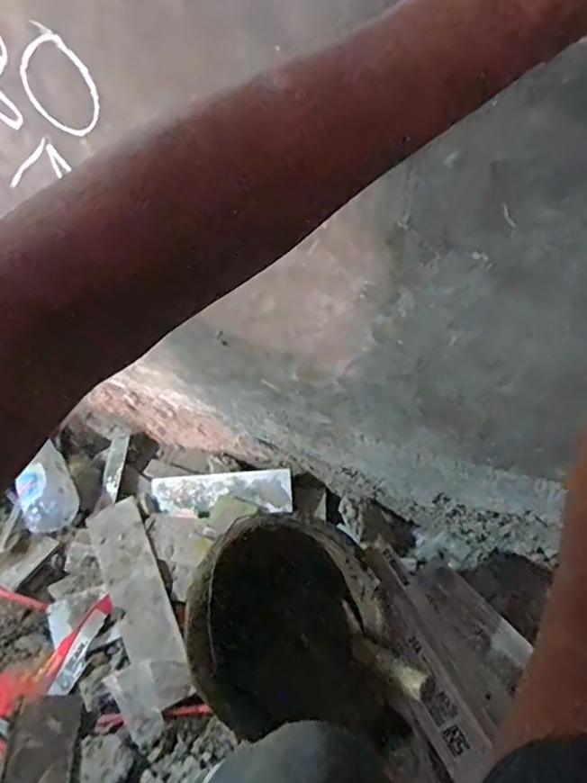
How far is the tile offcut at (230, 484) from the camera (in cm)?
99.4
